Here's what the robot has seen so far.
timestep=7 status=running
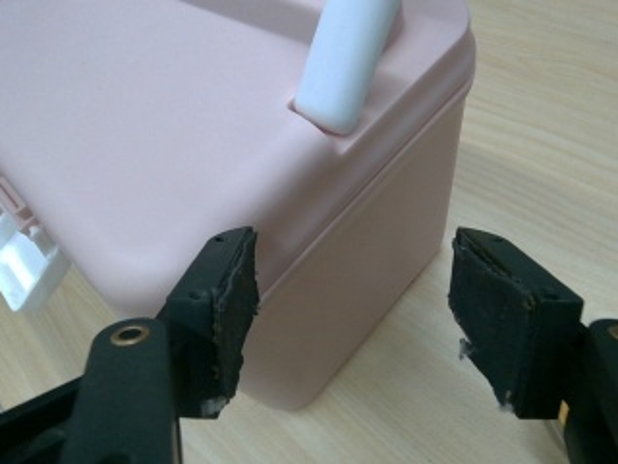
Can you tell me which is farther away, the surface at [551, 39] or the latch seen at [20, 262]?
the surface at [551, 39]

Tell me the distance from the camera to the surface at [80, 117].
approx. 5.6 inches

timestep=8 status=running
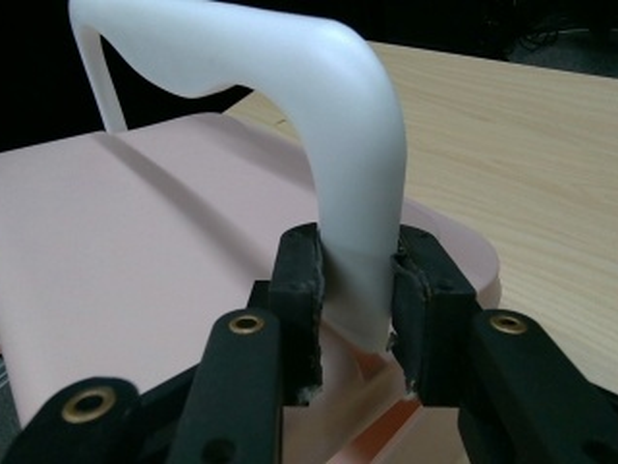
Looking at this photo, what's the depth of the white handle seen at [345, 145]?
approx. 3.0 inches

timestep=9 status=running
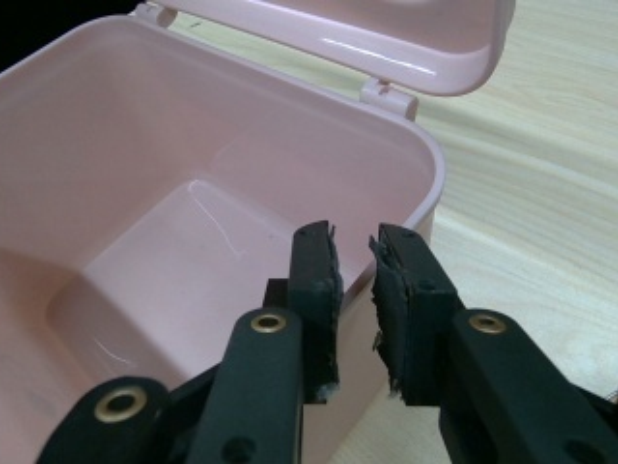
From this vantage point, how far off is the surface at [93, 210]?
approx. 10.8 inches

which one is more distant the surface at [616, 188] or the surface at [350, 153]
the surface at [616, 188]

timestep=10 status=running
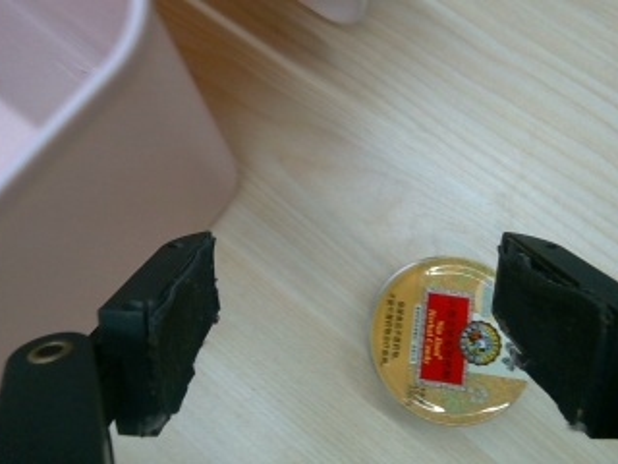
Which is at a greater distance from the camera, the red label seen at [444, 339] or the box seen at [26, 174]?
the red label

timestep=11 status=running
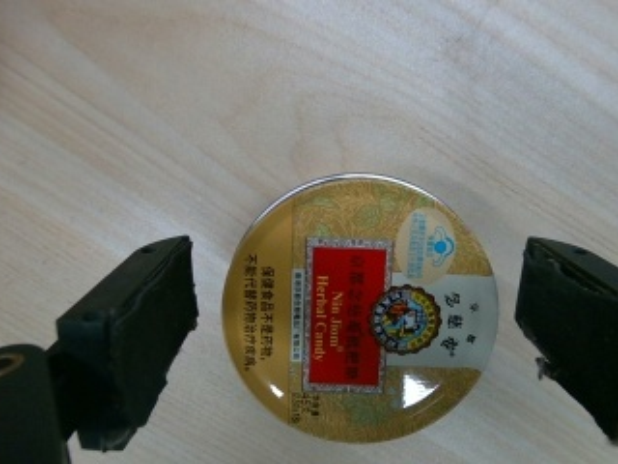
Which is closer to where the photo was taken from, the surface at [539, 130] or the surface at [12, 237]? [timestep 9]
the surface at [12, 237]

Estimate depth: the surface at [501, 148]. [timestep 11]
approx. 4.8 inches

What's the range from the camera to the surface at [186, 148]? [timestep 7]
approx. 5.0 inches

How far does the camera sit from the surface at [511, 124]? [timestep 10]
approx. 8.5 inches

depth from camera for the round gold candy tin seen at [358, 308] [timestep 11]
approx. 4.1 inches

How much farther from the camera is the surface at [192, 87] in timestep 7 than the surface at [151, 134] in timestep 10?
0.8 inches

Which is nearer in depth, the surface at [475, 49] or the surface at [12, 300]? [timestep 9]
the surface at [475, 49]

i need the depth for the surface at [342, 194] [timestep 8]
approx. 3.3 inches

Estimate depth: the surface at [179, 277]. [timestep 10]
approx. 3.0 inches

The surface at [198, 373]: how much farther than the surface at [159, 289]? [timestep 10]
approx. 5.1 inches

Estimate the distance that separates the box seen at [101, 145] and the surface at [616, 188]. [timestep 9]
approx. 12.7 inches

